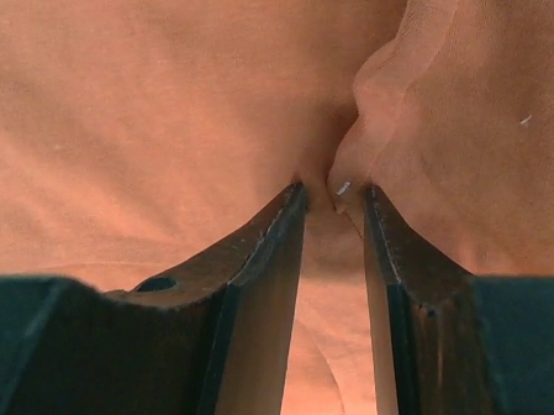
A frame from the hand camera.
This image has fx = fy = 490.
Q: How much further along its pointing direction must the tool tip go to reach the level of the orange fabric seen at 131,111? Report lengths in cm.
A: 1.3 centimetres
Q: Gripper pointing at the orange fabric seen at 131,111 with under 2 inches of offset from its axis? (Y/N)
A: N
